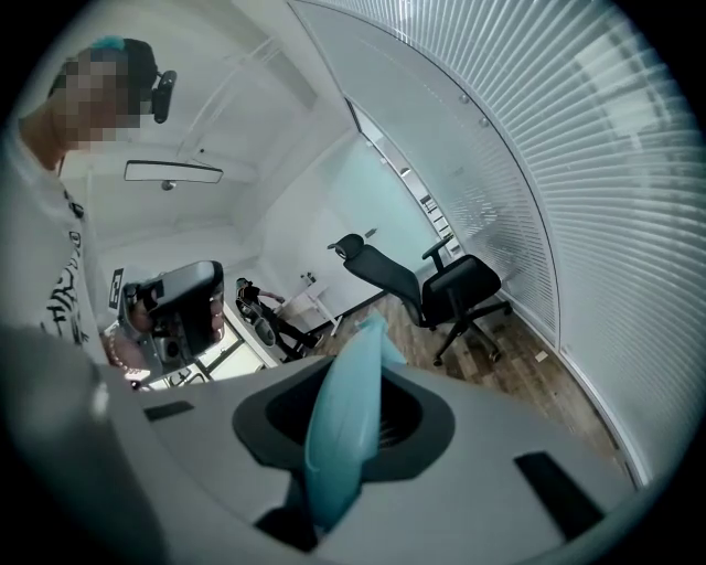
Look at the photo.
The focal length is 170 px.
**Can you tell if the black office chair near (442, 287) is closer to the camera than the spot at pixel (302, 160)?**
yep

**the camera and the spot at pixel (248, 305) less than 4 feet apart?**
nope

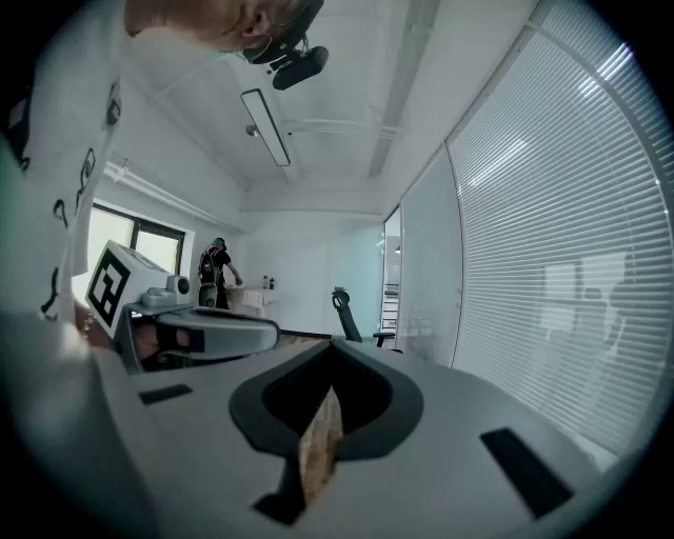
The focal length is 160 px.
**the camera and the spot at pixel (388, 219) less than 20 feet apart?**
yep

